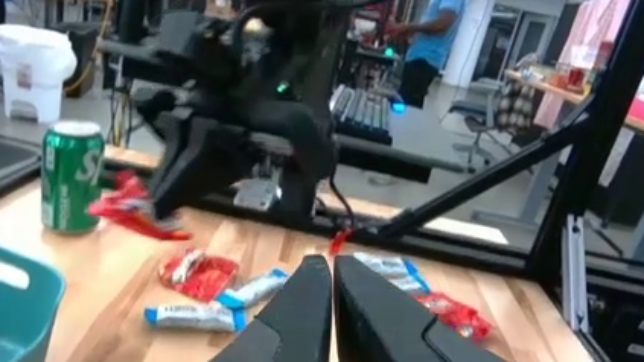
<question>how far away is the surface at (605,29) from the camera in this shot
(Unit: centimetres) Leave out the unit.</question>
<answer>264.5</answer>
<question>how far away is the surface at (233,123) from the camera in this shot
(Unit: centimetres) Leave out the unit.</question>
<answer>35.1</answer>
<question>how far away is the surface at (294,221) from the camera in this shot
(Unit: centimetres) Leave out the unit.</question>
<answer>70.3</answer>
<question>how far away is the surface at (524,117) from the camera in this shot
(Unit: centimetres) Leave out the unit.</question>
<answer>338.5</answer>
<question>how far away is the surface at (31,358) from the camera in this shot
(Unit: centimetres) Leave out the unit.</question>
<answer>31.6</answer>
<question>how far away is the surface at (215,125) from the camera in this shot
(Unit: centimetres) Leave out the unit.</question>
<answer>34.1</answer>
